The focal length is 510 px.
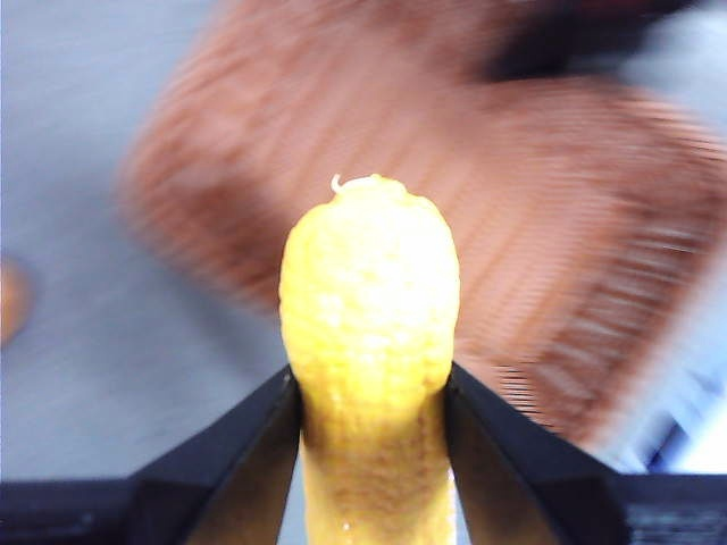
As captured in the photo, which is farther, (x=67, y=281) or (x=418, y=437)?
(x=67, y=281)

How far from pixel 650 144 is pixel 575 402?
0.163 metres

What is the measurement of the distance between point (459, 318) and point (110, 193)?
28.2cm

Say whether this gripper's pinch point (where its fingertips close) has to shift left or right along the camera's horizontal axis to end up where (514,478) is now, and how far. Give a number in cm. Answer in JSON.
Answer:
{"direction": "right", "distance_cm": 2.3}

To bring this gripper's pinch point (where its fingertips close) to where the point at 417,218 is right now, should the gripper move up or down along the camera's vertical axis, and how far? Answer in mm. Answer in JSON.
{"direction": "up", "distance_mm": 39}

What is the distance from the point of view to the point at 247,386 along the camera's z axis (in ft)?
1.178

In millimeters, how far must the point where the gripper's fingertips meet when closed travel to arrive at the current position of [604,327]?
232

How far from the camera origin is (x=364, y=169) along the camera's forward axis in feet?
1.094

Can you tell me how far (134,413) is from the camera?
343 mm

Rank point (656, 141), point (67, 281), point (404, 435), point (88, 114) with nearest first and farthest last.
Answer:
point (404, 435), point (656, 141), point (67, 281), point (88, 114)

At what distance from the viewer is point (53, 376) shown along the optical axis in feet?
1.133

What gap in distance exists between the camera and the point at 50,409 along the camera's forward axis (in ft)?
1.107

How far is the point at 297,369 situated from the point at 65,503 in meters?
0.065

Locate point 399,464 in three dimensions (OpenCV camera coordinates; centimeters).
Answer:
(0.6, 4.2, 11.4)

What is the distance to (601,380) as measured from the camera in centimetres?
30.9

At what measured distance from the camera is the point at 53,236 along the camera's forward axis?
38.2cm

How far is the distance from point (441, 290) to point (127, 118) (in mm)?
407

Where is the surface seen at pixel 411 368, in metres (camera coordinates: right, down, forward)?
(0.008, 0.020, 0.109)

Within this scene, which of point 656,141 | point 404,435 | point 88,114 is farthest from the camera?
point 88,114

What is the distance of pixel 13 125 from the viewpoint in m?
0.413

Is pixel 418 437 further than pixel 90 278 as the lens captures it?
No

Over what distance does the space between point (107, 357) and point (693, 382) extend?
0.418 metres

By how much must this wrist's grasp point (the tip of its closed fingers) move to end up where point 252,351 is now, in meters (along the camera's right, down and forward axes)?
(-0.085, 0.029, 0.236)

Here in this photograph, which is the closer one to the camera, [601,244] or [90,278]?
[601,244]

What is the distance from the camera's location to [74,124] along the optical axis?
42.0cm

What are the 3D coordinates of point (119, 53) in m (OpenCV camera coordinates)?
(-0.220, -0.192, 0.452)

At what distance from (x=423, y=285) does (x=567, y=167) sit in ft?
0.843
